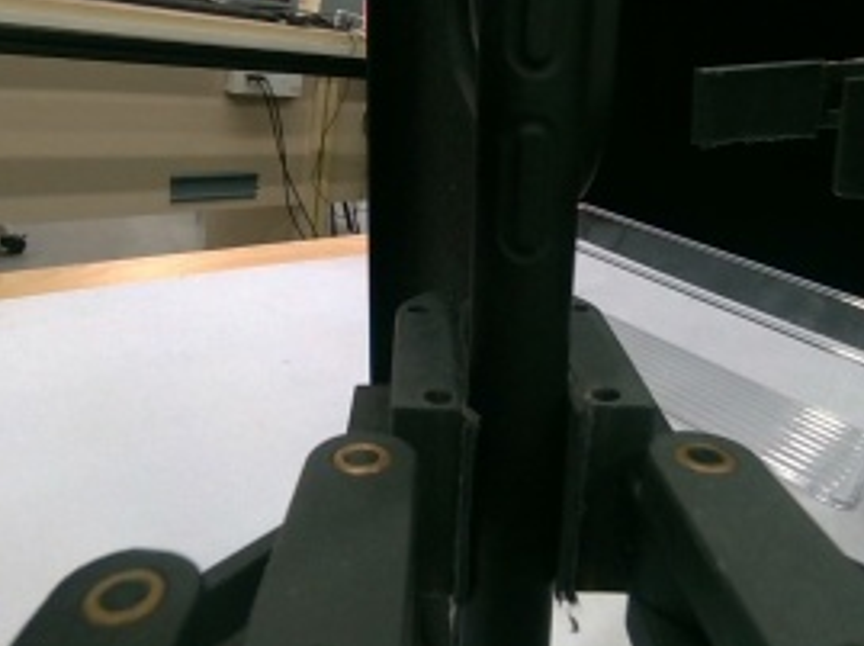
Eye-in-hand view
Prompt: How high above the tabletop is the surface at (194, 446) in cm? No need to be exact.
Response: Its height is 0 centimetres.

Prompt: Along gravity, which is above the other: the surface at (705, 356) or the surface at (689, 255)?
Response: The surface at (689, 255) is higher.

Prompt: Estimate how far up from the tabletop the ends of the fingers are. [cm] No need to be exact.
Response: The drop is 13 centimetres.

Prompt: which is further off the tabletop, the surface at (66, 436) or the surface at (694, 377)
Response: The surface at (694, 377) is higher.

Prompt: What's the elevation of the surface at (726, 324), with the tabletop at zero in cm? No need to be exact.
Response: Its height is 6 centimetres.

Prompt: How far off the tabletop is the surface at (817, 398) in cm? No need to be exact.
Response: Its height is 4 centimetres.

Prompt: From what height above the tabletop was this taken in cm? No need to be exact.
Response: It's 18 centimetres up.

